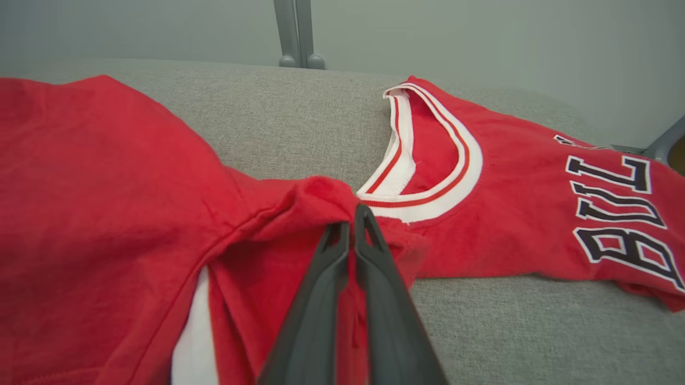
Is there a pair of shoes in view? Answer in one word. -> No
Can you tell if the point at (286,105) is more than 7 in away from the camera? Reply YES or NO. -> YES.
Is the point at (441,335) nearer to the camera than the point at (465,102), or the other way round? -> The point at (441,335).
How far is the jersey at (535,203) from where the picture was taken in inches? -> Roughly 6.4 in.
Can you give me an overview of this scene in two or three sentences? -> Red clothing is spread over a grey fabric surface, with a pale wall behind it. The piece on the right has a striped neckline and lettering on its front. Dark gripper fingers reach in from the bottom and meet at the edge of the red cloth on the left.
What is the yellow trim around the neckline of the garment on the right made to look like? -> The neckline trim is white with a red stripe, not yellow.
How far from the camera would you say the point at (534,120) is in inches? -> Roughly 10.4 in.
